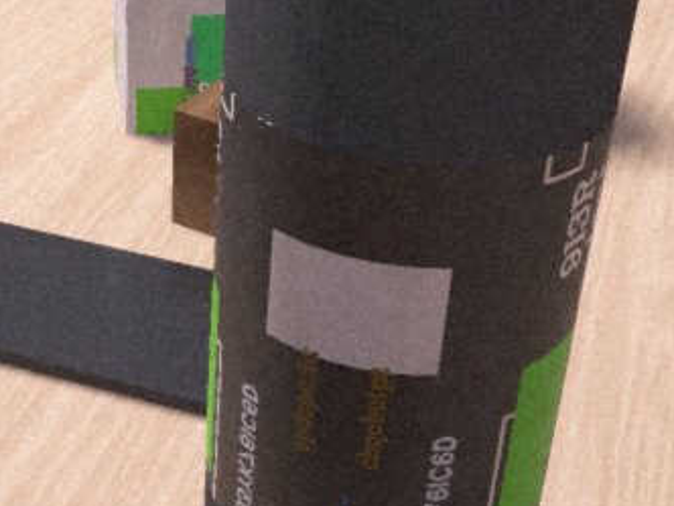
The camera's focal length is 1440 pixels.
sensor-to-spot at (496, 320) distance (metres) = 0.31
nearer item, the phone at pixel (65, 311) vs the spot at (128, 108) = phone at pixel (65, 311)
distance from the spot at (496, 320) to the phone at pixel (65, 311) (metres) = 0.22
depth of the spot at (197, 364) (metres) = 0.47
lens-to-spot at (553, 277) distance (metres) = 0.32
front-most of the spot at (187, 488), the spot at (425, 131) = spot at (425, 131)
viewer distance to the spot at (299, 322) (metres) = 0.32
